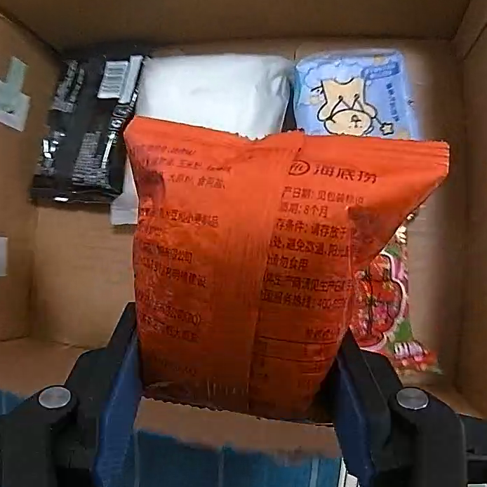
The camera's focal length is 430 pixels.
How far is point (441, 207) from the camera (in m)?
0.256
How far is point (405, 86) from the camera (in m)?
0.238
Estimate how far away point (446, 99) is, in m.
0.263
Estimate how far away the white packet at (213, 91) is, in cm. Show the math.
Physical size: about 9.4 cm
Opposite edges: (139, 84), (289, 99)
Size in the image = sqrt((289 - 139)^2 + (99 - 84)^2) = 151 px
Depth = focal length * physical size / size in the image = 430 * 9.4 / 151 = 26.8 cm
